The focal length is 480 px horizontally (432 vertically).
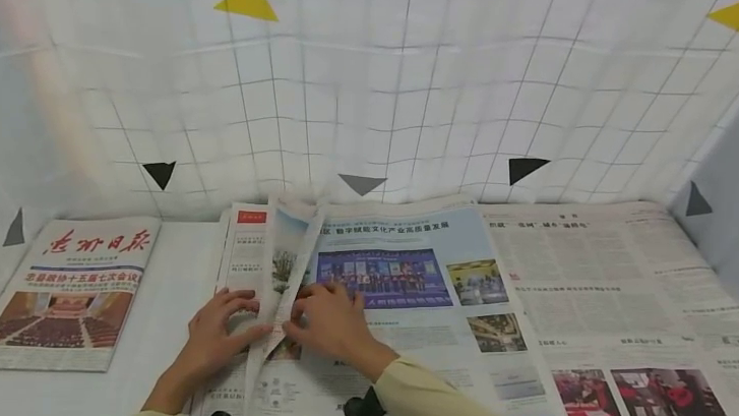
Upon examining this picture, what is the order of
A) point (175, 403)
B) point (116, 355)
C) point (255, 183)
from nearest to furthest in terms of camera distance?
1. point (175, 403)
2. point (116, 355)
3. point (255, 183)

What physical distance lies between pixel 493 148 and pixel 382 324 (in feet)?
1.16

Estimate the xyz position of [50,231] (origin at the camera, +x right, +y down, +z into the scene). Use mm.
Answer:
(-494, 40, 709)

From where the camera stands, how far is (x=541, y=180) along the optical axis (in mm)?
817

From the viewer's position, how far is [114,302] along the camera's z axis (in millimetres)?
607

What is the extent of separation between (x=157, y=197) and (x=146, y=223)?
0.194ft

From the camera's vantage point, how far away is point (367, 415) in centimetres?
47.6

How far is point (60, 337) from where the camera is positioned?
566mm

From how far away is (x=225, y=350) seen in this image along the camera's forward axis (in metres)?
0.53

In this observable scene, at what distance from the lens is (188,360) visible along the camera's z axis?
1.614 ft

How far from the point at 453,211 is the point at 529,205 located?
0.453ft

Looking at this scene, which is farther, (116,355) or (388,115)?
(388,115)

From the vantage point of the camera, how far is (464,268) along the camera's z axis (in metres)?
0.70

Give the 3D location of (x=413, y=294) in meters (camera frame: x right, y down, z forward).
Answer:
(0.061, 0.133, 0.668)

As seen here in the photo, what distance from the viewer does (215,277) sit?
2.187 ft

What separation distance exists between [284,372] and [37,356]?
30.4 cm

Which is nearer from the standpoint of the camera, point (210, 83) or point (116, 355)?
point (116, 355)

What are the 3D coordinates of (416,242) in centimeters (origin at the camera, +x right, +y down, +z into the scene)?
(7.1, 5.9, 74.6)

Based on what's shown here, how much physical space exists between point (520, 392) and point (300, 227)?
0.37 meters

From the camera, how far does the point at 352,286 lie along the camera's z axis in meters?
0.67

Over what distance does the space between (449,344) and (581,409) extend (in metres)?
0.16

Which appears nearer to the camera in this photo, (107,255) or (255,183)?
(107,255)

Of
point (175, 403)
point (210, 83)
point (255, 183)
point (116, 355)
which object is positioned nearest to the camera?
point (175, 403)
